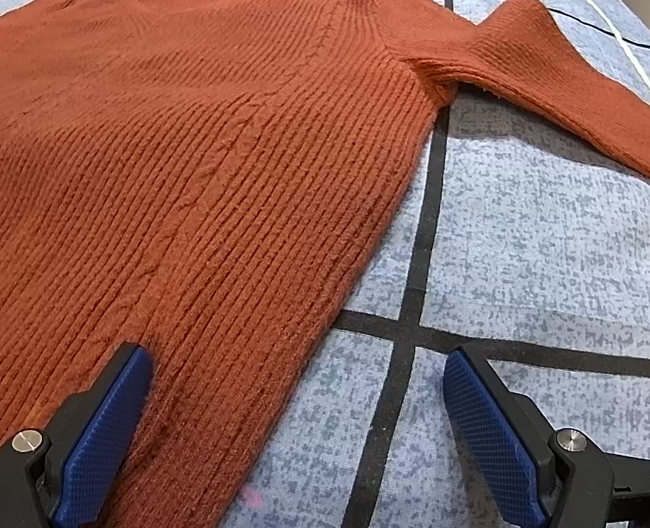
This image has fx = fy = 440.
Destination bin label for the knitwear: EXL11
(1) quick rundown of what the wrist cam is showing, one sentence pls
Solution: A rust-orange ribbed knit sweater lies on a mottled grey fabric surface with dark crossing lines, with two black gripper fingers with blue pads at the bottom of the frame.
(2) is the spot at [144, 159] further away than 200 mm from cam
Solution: no
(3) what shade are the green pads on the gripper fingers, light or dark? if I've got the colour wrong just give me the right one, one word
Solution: Blue
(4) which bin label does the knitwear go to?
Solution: Bin EXL11
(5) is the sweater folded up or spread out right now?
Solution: It's spread out on the surface with a sleeve out to the side.
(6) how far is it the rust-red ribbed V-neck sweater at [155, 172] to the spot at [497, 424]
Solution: ~132 mm
